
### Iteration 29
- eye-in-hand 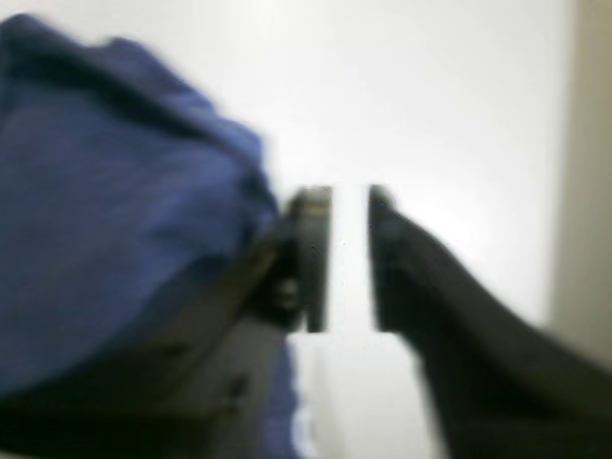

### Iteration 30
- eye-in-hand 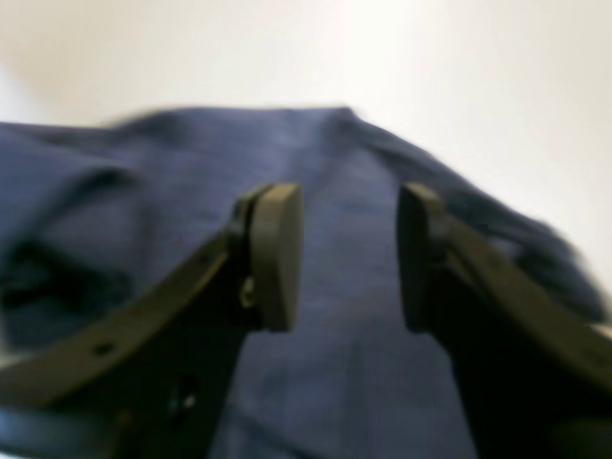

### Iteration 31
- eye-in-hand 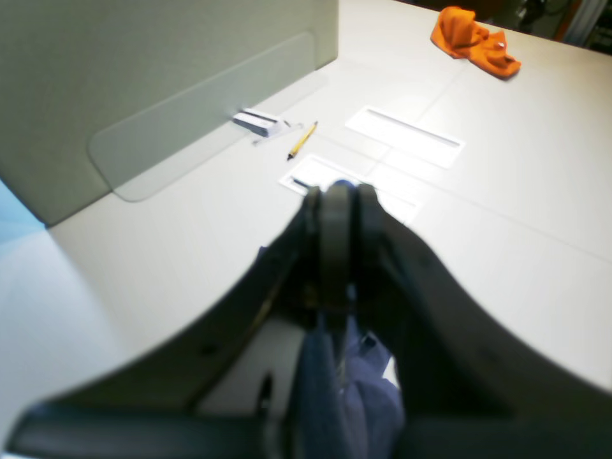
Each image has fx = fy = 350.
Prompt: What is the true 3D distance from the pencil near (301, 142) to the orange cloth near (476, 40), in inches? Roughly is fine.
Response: 23 inches.

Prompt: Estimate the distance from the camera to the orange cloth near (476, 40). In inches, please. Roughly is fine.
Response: 34 inches.

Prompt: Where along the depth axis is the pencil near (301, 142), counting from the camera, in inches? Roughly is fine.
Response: 27 inches.

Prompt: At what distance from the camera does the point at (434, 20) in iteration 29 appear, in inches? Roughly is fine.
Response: 11 inches.

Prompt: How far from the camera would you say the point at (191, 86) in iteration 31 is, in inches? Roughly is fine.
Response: 25 inches.

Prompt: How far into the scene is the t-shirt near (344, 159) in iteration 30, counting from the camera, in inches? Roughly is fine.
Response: 11 inches.

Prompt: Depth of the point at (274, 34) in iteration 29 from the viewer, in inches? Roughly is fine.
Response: 10 inches.

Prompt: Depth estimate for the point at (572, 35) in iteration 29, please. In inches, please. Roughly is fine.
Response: 13 inches.

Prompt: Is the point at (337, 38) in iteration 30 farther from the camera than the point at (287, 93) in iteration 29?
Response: Yes.

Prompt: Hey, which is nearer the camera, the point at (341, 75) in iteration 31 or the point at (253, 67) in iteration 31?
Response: The point at (253, 67) in iteration 31.

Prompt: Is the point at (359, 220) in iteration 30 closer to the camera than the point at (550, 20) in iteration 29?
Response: Yes.

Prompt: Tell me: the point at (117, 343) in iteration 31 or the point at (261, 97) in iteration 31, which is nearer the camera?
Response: The point at (117, 343) in iteration 31.

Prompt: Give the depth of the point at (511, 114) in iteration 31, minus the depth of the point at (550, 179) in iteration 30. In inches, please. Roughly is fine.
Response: 18 inches.

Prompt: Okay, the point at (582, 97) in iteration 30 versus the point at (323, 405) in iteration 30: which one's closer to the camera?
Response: The point at (323, 405) in iteration 30.

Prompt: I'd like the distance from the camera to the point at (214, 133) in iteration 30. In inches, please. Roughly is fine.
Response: 11 inches.

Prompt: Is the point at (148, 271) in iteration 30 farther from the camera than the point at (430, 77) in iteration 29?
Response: No.

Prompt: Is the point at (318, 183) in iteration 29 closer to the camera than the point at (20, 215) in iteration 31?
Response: Yes.

